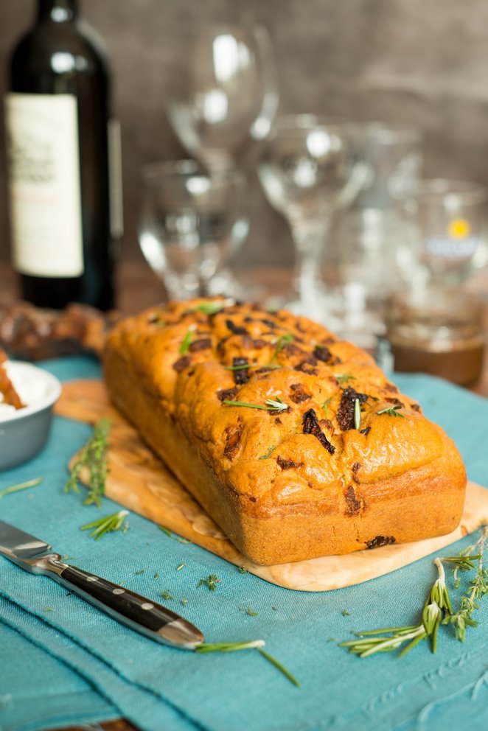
1. Check the length of the wine bottle label @ <45, 184>.
[1] 5.3 cm
[2] 23.0 cm
[3] 2.5 cm
[4] 11.0 cm
[4]
2. Looking at the picture, what's the actual width of the savory loaf cake @ <283, 432>?
[1] 9.6 cm
[2] 19.6 cm
[3] 81.5 cm
[4] 39.9 cm
[1]
3. How wide do my fingers need to spread to hold the stemmed wine glass @ <309, 191>?
[1] 12.3 cm
[2] 6.1 cm
[3] 17.4 cm
[4] 8.7 cm
[2]
4. Tell me the distance between the camera and the savory loaf cake @ <283, 432>.
[1] 27.5 cm
[2] 54.9 cm
[2]
